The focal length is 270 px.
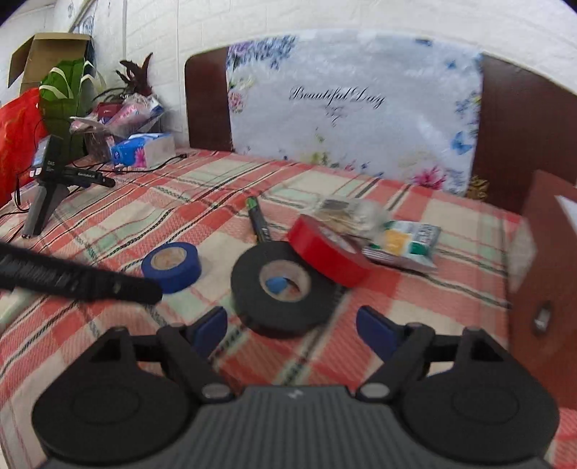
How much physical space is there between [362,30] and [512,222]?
0.37 meters

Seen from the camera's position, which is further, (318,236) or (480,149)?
(480,149)

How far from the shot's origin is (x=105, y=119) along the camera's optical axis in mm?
501

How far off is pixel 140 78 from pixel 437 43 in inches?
30.55

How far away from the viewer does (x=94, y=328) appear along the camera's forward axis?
0.549 feet

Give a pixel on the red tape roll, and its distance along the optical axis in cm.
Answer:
(330,252), 17.9 cm

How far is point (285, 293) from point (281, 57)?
42.5cm

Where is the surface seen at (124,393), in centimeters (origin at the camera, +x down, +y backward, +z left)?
(3.4, -4.8, 4.0)

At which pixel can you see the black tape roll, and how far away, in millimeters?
[279,288], 189 millimeters

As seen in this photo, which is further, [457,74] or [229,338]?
[457,74]

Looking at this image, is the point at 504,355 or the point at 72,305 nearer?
the point at 504,355

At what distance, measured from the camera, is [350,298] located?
0.656ft

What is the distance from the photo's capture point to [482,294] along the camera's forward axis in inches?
7.70

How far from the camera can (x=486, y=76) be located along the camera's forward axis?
249mm

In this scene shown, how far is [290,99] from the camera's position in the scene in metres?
0.43

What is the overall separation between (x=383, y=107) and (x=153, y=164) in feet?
1.51

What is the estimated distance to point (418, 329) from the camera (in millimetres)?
88

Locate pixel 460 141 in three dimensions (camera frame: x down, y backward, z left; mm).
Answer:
(-161, -324, -248)

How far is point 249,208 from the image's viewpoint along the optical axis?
0.973 feet
